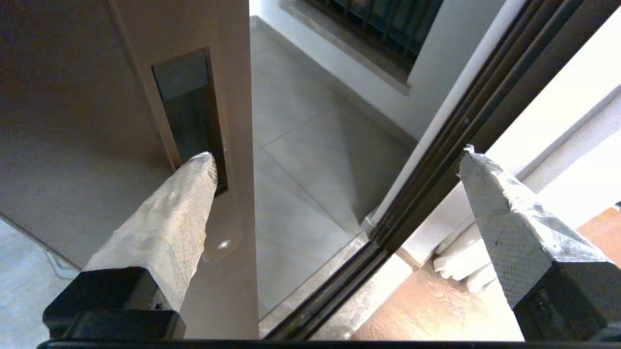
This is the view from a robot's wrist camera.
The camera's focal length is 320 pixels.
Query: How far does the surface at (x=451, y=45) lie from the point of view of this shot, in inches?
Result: 44.4 inches
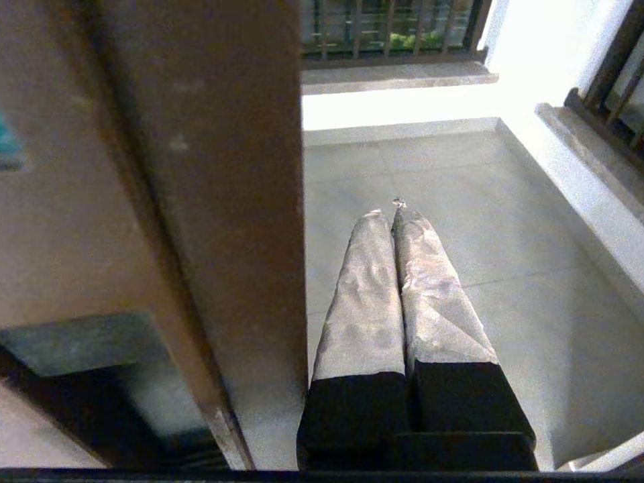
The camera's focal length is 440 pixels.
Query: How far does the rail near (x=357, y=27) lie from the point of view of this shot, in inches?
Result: 65.1 inches
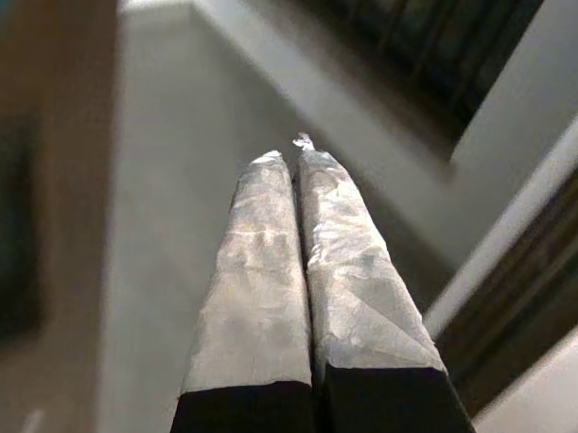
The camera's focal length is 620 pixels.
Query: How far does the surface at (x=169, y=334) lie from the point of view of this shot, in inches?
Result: 50.6 inches
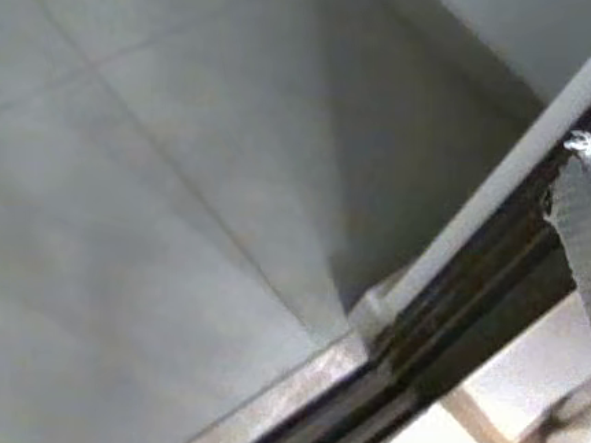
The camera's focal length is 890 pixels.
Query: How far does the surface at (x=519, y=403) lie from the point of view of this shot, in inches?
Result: 45.3 inches
